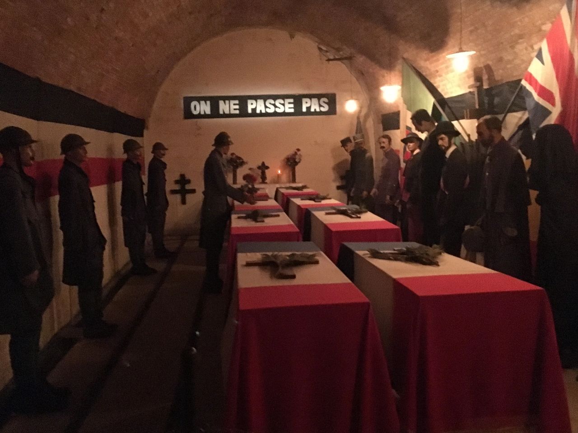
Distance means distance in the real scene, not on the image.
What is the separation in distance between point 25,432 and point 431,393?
221 cm

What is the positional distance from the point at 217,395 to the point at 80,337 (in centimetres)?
166

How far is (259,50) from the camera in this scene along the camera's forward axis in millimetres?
9328

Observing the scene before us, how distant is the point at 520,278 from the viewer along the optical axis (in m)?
3.83

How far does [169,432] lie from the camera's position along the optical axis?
8.16 ft

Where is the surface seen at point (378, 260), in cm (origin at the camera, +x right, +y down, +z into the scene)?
(53, 26, 294)

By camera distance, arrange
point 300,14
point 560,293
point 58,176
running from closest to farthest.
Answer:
point 560,293 → point 58,176 → point 300,14

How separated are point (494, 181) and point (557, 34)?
1.14 meters

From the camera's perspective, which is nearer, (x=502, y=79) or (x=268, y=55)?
(x=502, y=79)

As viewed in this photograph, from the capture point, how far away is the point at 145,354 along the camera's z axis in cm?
385

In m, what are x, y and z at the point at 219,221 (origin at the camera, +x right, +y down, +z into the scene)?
(-0.74, 0.05, 5.30)

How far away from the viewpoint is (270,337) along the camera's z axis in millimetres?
2174

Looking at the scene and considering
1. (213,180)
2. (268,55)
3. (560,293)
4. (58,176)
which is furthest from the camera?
(268,55)

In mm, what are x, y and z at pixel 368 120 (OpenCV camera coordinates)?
(1518, -1836, 9539)

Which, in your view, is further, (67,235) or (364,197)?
(364,197)

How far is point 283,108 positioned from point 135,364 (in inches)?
263

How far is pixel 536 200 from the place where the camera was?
3.55 meters

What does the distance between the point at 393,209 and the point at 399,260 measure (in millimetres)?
4420

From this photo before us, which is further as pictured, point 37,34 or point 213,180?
point 213,180

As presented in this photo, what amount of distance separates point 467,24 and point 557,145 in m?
2.26

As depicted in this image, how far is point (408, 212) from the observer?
5.90 meters

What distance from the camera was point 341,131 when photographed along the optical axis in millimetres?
9703

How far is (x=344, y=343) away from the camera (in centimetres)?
221
